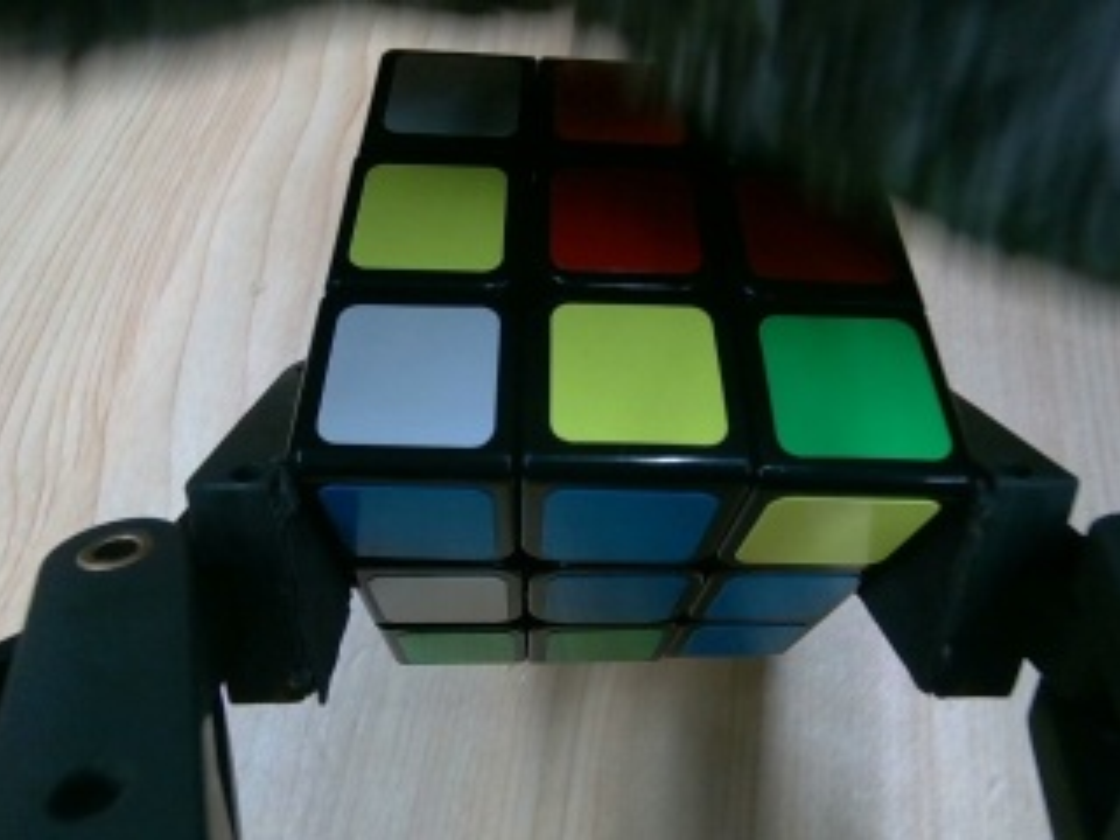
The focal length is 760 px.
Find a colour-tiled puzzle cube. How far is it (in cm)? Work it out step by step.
Position in the image: (628, 372)
Edge pixels: (309, 358), (936, 358)
Size in pixels = 936 - 309 = 627 px
Actual size: about 6.4 cm
Distance = focal length * actual size / size in pixels = 760 * 6.4 / 627 = 7.8 cm
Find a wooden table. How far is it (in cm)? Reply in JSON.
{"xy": [19, 316], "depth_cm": 19.2}
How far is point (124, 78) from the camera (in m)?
0.236
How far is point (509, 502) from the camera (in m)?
0.074
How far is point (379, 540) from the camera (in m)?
0.080
